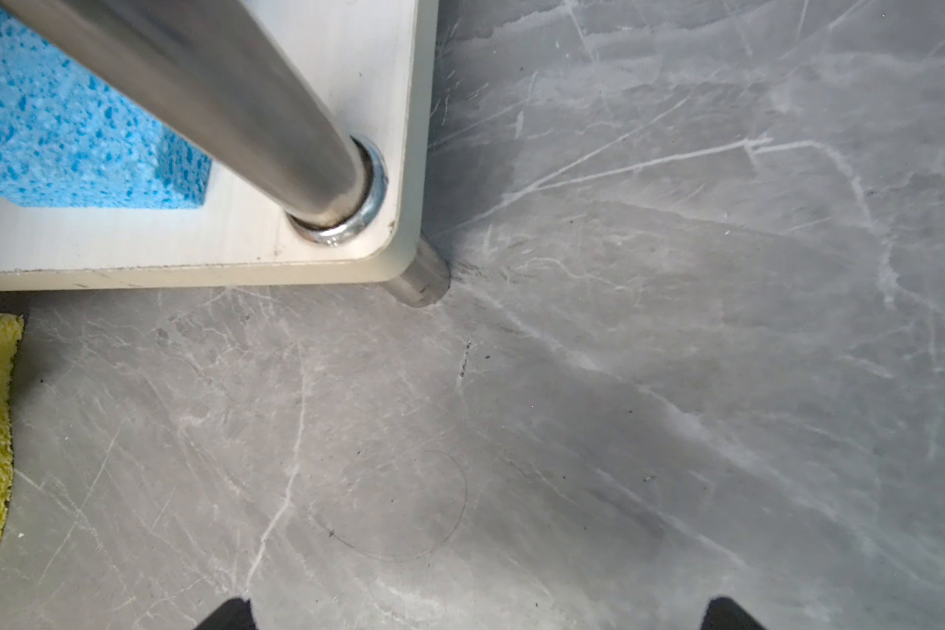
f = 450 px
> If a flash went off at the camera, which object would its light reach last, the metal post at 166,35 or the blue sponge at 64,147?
the blue sponge
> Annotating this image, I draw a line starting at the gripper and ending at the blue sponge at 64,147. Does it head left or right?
left
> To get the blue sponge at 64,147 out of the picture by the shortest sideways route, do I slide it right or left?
left
